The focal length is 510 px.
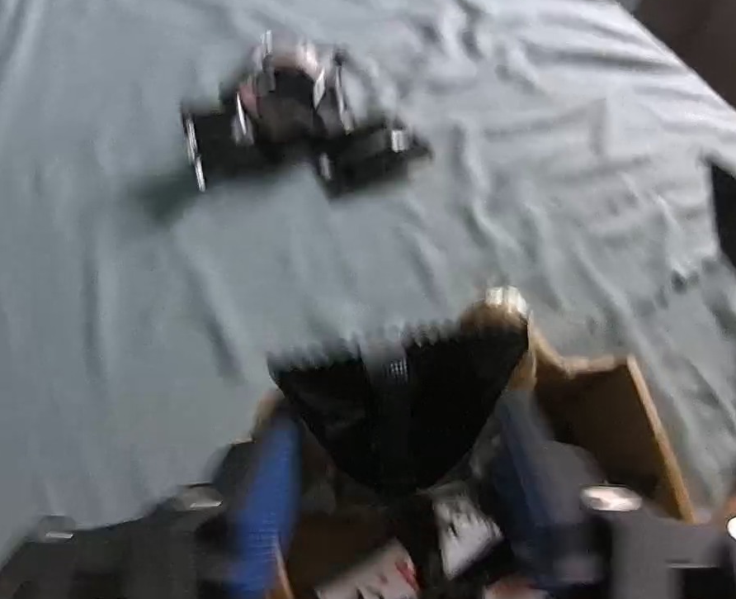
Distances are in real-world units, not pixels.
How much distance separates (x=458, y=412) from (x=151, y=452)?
7.16 inches

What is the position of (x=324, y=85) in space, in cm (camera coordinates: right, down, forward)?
(-3.4, -15.6, 35.0)

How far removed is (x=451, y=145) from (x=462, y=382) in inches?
11.35

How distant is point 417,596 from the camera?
0.644 ft

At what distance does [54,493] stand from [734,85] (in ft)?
4.440

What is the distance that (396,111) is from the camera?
0.375 meters

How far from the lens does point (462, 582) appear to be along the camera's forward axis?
199mm

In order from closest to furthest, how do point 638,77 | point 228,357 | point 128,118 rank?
point 228,357 < point 128,118 < point 638,77

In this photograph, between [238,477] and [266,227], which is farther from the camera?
[266,227]

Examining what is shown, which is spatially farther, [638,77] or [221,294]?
[638,77]

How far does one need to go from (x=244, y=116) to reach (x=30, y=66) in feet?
0.833

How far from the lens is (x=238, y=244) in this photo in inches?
11.77

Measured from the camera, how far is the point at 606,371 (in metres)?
0.221

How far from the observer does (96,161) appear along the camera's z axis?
1.035ft

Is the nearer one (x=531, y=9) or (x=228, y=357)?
(x=228, y=357)

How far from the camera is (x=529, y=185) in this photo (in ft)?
1.165

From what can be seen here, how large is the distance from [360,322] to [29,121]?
1.031ft

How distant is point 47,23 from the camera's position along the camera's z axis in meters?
0.398

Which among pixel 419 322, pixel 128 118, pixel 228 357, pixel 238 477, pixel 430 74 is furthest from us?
pixel 430 74

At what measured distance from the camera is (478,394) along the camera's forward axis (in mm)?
115

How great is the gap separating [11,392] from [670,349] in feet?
1.348

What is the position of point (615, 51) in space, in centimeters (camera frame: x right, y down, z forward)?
(28.2, -28.2, 48.4)

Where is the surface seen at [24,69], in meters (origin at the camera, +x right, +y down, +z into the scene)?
(-0.325, -0.204, 0.358)
